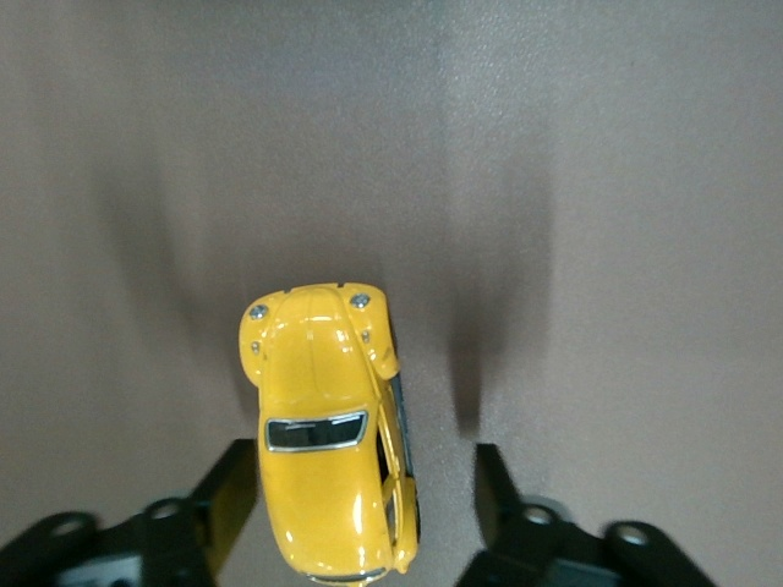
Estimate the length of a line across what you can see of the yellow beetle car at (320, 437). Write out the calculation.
Actual span ≈ 4.9 cm
Endpoints: (258, 448), (405, 423)
Apparent span = √((405 - 258)² + (448 - 423)²) = 149 px
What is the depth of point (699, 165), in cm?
14.2
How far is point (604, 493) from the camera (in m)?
0.17
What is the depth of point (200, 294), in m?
0.16
